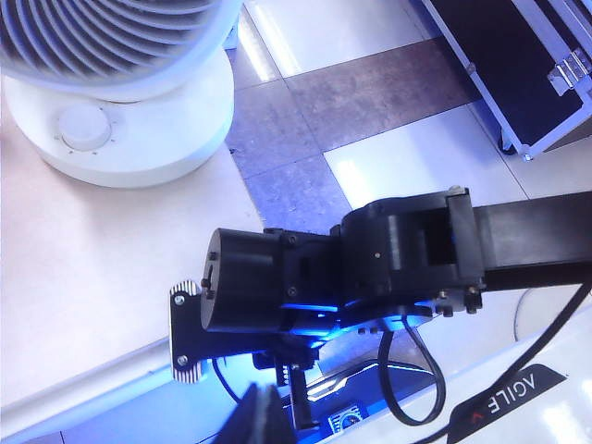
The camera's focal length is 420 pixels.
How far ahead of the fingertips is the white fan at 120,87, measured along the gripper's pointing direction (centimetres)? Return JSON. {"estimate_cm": 22.0}
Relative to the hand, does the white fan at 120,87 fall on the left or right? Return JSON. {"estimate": "left"}
